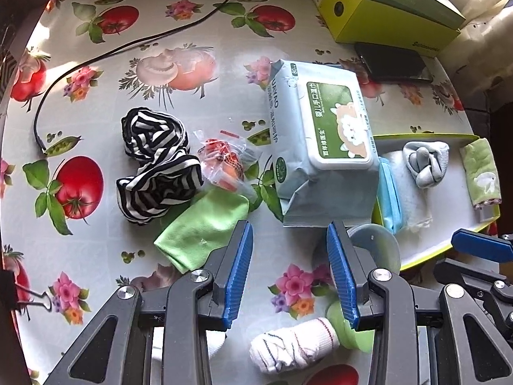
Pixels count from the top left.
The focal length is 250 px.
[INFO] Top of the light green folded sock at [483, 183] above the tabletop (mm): 56
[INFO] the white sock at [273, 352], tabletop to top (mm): 45
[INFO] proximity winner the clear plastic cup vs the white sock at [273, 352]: white sock
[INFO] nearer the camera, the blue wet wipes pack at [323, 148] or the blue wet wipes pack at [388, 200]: blue wet wipes pack at [323, 148]
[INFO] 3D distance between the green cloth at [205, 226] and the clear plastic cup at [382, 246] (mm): 159
